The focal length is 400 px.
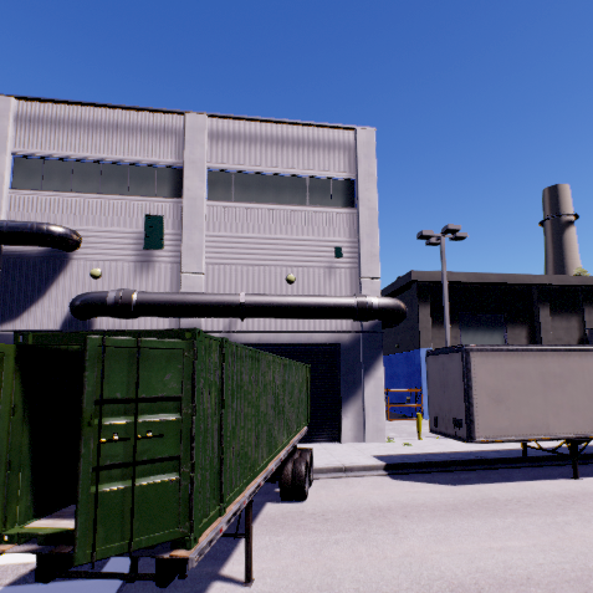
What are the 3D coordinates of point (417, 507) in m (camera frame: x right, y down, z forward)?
(2.90, 5.09, 9.08)

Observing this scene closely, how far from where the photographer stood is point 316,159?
19.6 meters

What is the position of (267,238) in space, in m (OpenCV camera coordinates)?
(-1.28, -2.61, 18.51)

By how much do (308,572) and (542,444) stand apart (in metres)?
14.0

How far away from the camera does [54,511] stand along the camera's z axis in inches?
179

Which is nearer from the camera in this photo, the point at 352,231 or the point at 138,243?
the point at 138,243

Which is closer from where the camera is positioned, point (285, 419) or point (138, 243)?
point (285, 419)

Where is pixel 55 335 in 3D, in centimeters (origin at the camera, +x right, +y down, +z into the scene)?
(-258, 43, 435)

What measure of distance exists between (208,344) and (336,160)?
17.0 m

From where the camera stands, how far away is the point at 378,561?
6410mm

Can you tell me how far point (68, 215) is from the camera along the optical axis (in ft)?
57.7

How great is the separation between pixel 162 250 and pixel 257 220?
4.42 metres

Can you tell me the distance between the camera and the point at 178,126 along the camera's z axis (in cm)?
1906

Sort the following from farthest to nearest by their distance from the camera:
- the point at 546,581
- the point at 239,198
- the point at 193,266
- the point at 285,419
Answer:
the point at 239,198 > the point at 193,266 > the point at 285,419 > the point at 546,581

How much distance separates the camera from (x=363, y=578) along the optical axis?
5.84m

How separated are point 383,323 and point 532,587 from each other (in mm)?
14154

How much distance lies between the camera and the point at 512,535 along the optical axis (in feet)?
24.0

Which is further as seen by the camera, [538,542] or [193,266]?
[193,266]

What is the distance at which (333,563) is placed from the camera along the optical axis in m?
6.37

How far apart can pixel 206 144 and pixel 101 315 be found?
29.6ft

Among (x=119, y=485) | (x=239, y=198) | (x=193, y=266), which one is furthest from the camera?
(x=239, y=198)

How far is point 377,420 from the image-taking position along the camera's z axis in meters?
17.2

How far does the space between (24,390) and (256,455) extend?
352 cm
